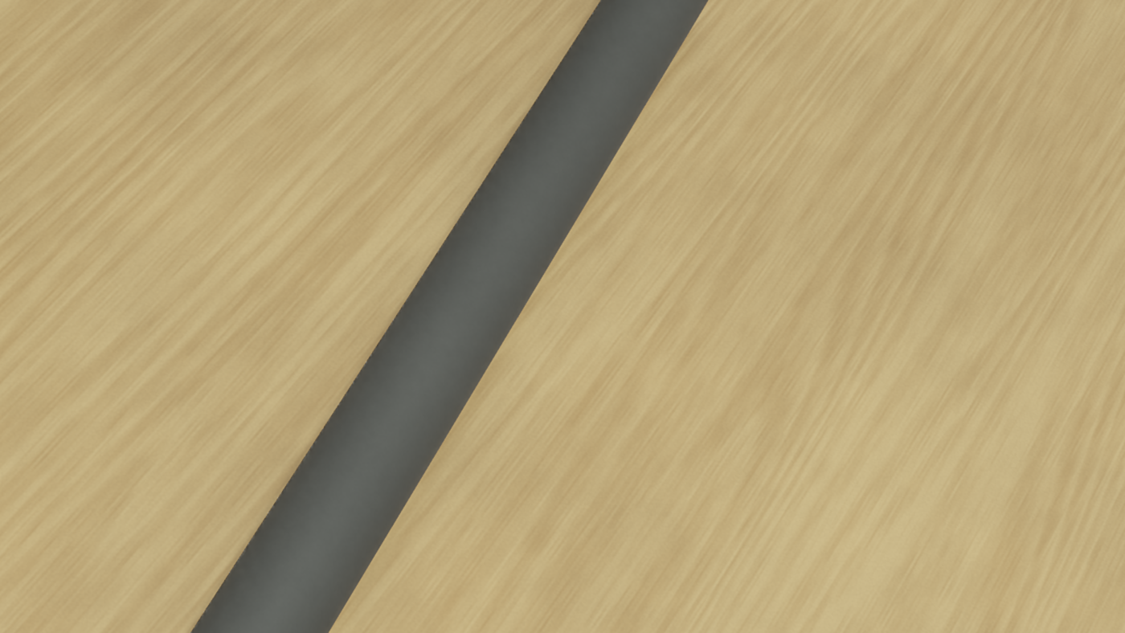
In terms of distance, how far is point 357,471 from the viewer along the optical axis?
2.115 feet

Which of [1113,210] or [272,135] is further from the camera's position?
[1113,210]

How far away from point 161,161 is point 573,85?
108 millimetres

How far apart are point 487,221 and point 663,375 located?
0.200 feet

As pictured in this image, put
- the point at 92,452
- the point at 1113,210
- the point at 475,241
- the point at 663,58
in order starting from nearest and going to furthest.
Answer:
the point at 92,452 < the point at 475,241 < the point at 663,58 < the point at 1113,210

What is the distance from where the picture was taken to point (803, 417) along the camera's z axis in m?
0.736

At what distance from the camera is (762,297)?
29.87 inches

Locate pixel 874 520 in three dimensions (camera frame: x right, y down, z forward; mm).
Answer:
(77, 50, 722)

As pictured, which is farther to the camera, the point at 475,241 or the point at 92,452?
the point at 475,241

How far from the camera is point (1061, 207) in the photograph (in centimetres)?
82.1

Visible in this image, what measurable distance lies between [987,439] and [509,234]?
140 millimetres

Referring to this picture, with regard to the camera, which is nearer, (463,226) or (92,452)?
(92,452)

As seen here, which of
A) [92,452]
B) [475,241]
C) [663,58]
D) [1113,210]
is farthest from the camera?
[1113,210]

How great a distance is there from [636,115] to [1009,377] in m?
0.120

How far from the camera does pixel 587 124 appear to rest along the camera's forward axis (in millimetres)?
741

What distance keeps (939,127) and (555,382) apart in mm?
169

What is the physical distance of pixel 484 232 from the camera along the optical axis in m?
0.705

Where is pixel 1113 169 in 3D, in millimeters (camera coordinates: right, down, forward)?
(157, -42, 840)

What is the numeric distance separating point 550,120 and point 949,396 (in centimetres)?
12.6

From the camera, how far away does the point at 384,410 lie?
65.8cm

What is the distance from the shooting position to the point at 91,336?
677mm

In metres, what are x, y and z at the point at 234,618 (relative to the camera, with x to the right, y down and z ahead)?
(-0.068, 0.063, 0.610)

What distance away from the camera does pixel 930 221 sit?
79.9 cm
